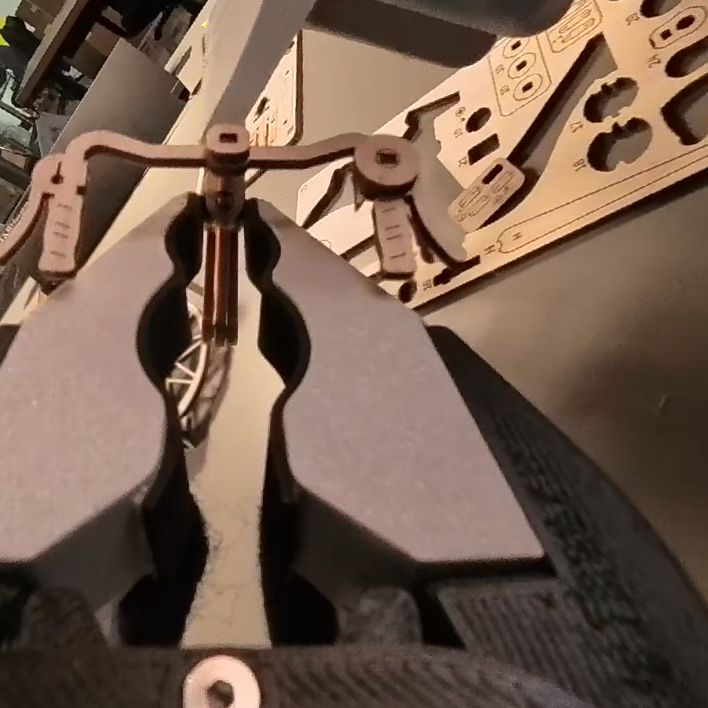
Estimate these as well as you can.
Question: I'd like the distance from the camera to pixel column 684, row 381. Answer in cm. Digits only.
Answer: 14.0

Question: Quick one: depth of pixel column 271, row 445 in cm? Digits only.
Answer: 22.0

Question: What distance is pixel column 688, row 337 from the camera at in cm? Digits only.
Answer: 14.3

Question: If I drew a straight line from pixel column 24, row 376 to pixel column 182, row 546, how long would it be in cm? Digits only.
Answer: 16.8

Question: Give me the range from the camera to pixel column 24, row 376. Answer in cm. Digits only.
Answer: 7.9

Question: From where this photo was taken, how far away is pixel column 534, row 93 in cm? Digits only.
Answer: 18.9

